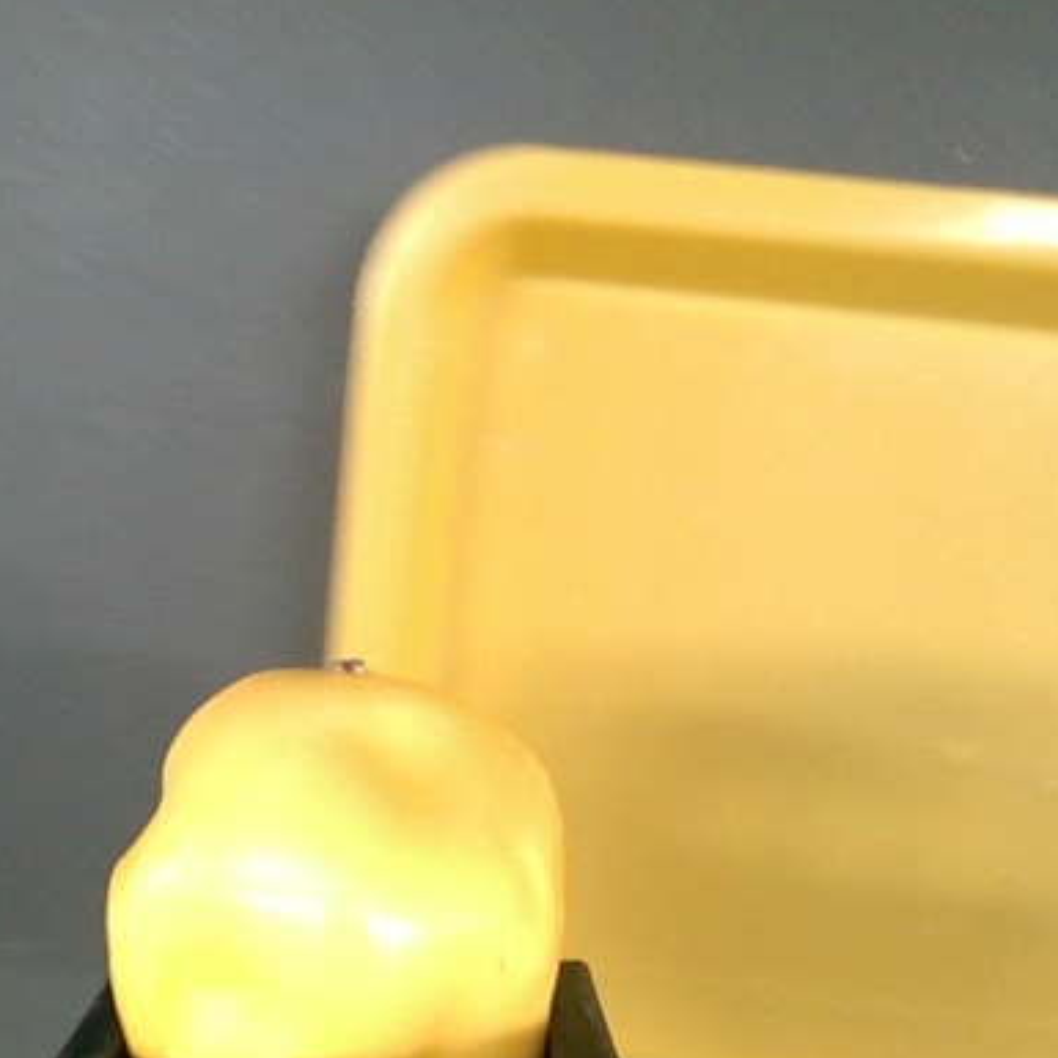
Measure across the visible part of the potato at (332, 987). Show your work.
Real span ≈ 5.7 cm
Endpoints: (111, 987), (550, 987)
Apparent span = 550 − 111 = 439 px
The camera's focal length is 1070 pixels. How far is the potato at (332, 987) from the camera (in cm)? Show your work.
Distance from the camera = focal length × real span / apparent span = 1070 × 5.7 / 439 = 13.9 cm
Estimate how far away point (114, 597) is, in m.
0.292
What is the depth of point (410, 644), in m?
0.267
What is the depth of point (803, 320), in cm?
26.2
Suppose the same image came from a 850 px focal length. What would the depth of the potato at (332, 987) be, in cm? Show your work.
Distance from the camera = focal length × real span / apparent span = 850 × 5.7 / 439 = 11.0 cm
